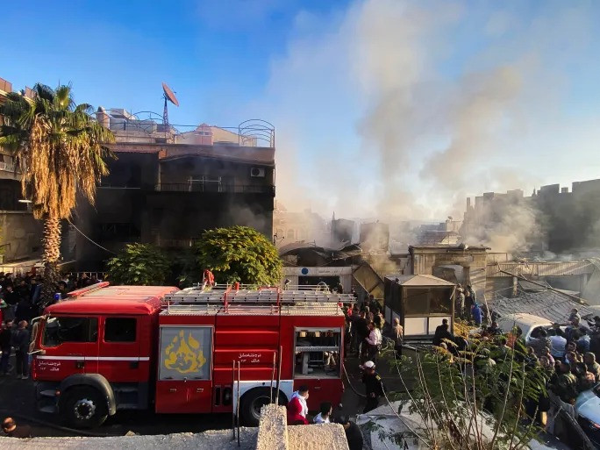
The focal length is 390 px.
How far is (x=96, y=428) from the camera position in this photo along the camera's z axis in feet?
22.0

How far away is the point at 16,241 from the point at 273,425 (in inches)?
911

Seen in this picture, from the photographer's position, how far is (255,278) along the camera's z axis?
40.2 ft

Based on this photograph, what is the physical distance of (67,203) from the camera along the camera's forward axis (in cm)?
1315

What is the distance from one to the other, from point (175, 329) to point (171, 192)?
51.4 feet

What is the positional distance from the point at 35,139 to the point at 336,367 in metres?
11.5

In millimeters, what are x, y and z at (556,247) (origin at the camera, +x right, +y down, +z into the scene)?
(22216, 1985, 33254)

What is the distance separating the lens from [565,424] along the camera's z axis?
6.47m

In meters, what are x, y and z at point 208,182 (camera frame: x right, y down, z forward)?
(-5.31, -2.43, 22.40)

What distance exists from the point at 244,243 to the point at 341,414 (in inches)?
265

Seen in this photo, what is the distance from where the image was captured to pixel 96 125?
13.5 metres

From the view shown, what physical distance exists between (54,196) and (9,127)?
2473 mm

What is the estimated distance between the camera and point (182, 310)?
6.75 meters

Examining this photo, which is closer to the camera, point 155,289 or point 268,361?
point 268,361

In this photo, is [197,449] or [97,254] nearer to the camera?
[197,449]

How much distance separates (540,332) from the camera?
9832 millimetres

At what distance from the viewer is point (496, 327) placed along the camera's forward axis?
35.4 ft

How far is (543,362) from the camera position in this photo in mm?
7113

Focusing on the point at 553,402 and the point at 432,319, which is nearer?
the point at 553,402

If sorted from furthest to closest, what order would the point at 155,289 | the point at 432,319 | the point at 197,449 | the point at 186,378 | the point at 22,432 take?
the point at 432,319 → the point at 155,289 → the point at 186,378 → the point at 22,432 → the point at 197,449

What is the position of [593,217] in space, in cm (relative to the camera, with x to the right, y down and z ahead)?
(2358, -62, 3084)

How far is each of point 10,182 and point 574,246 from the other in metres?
40.8

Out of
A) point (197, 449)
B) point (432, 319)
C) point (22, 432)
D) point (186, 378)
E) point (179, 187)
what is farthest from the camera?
point (179, 187)
